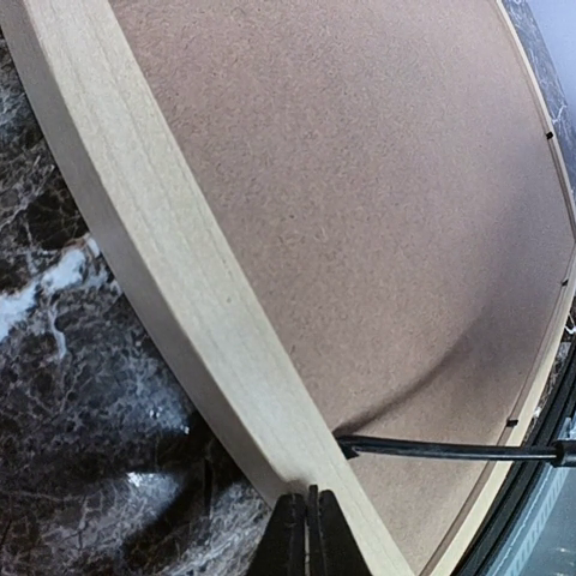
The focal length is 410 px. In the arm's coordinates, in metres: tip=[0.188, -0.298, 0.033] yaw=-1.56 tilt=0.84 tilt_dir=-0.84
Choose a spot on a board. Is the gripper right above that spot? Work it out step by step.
Board: at (322, 192)
Going straight down, the gripper lands at: (250, 480)
Gap right in the image ≈ 0.013 m
Gap up in the image ≈ 0.082 m
Image right, in the arm's axes = (cos(yaw), sin(yaw)) = (cos(-1.56), sin(-1.56)) = (0.011, -1.000)
Image up, in the arm's axes = (-sin(yaw), cos(yaw)) = (1.000, 0.011)
Move = gap right * image right + gap up * image up = 0.013 * (0.011, -1.000) + 0.082 * (1.000, 0.011) = (0.082, -0.012) m
New position = tip + move = (0.188, -0.298) + (0.082, -0.012) = (0.270, -0.310) m
Distance to move = sqrt(0.082^2 + (-0.012)^2) = 0.083 m
Lined up (within 0.02 m)? 0.083 >= 0.02, so no
